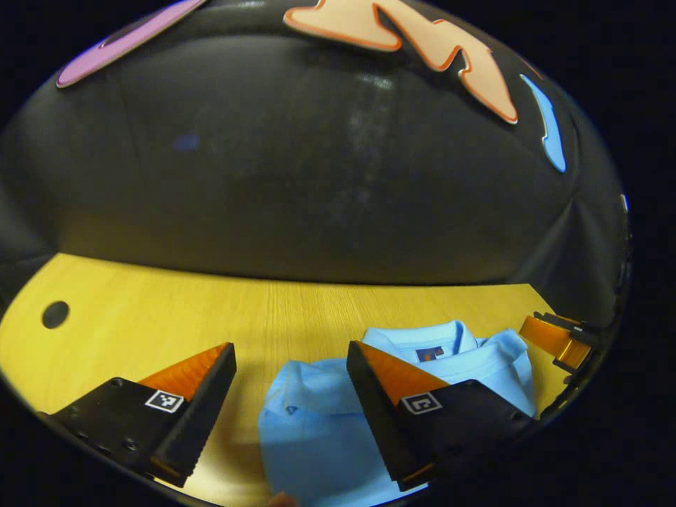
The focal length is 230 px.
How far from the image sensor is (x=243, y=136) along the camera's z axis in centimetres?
14.6

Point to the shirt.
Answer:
(331, 415)

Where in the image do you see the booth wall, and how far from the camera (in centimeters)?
(297, 176), 18.1 centimeters

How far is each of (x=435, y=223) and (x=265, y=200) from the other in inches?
7.55

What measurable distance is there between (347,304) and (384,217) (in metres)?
0.117

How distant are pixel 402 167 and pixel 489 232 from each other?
0.659ft

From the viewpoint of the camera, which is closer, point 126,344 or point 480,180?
point 126,344

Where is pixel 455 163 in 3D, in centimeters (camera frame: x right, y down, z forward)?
(13.4, -10.9, 20.6)

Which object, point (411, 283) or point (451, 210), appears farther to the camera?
point (411, 283)

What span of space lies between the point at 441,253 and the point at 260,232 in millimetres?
230

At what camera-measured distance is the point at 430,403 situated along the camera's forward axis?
0.213ft

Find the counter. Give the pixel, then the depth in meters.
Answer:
[163,310], 0.161 meters

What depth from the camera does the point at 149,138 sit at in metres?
0.115

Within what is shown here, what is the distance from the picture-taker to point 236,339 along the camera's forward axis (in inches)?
6.65

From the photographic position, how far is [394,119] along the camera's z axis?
0.166 meters

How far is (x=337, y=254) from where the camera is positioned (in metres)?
0.246

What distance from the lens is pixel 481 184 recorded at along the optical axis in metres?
0.230

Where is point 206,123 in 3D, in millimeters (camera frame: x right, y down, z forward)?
(-98, -121, 129)

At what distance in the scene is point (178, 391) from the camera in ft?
0.200

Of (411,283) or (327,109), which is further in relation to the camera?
(411,283)
